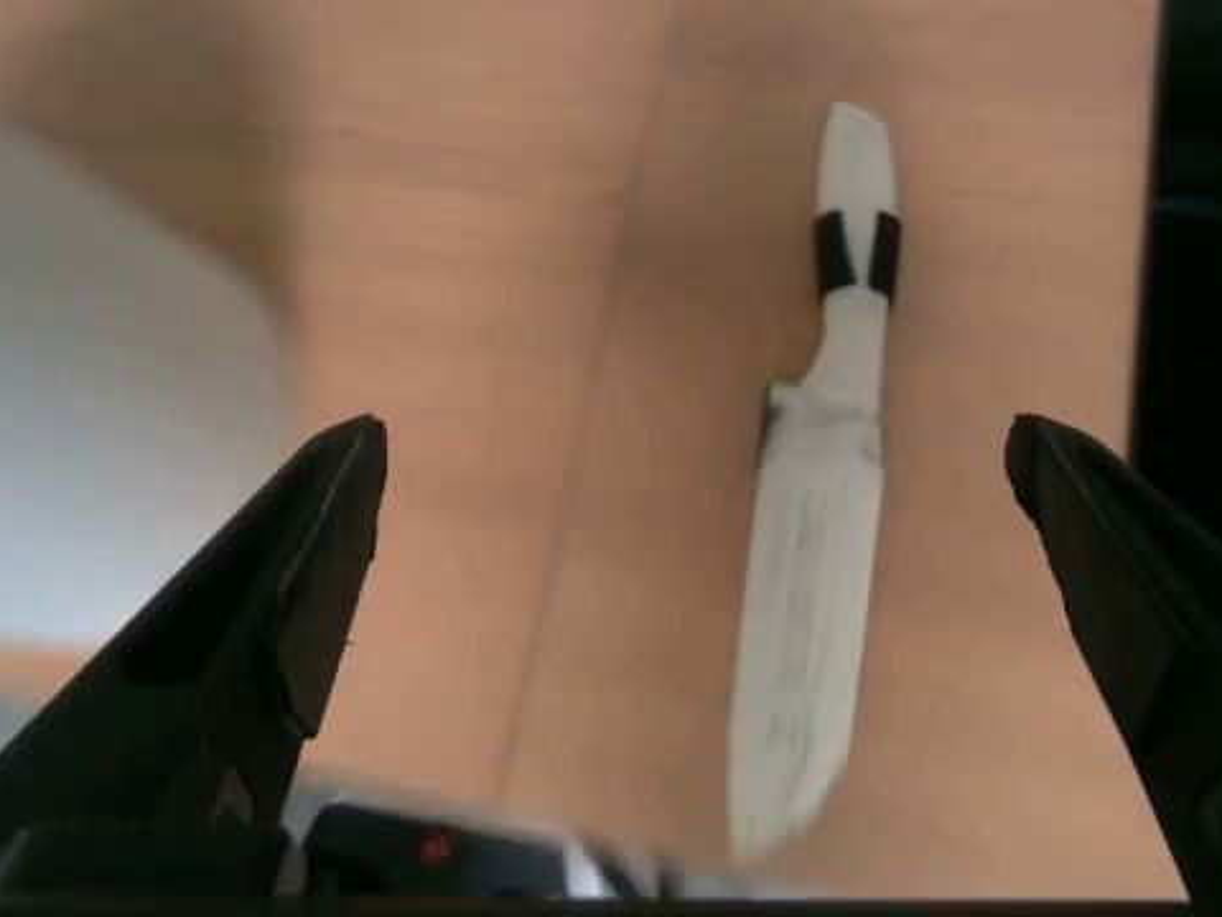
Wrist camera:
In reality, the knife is 4.6 cm wide.
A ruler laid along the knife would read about 28.8 cm.
